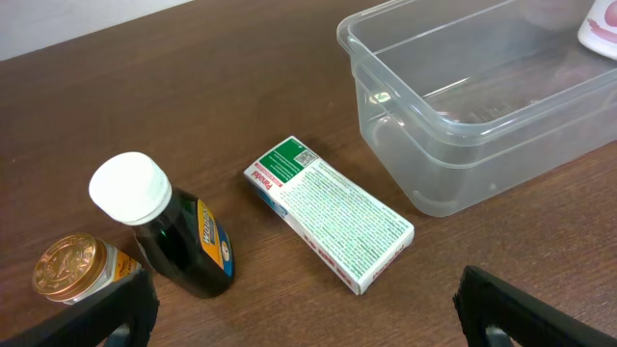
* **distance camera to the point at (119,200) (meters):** 0.135
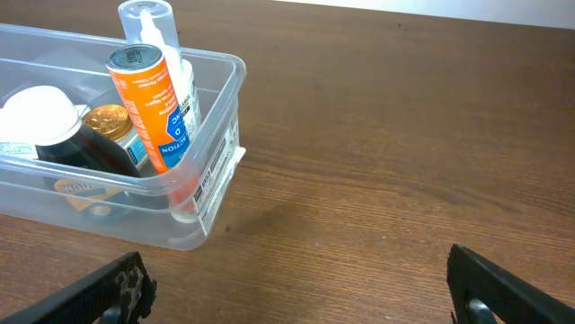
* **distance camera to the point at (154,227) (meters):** 0.202
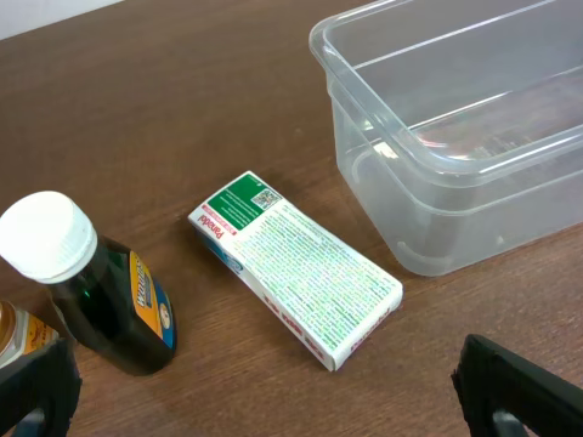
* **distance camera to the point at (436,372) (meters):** 0.197
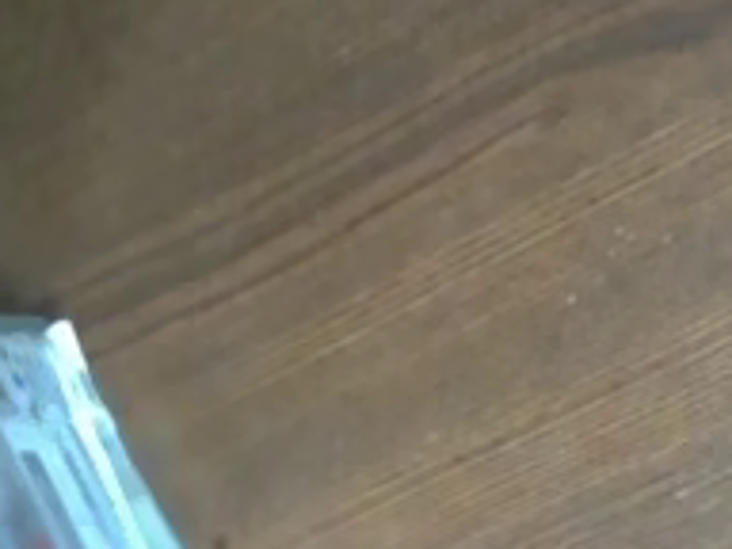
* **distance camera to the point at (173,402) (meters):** 0.375
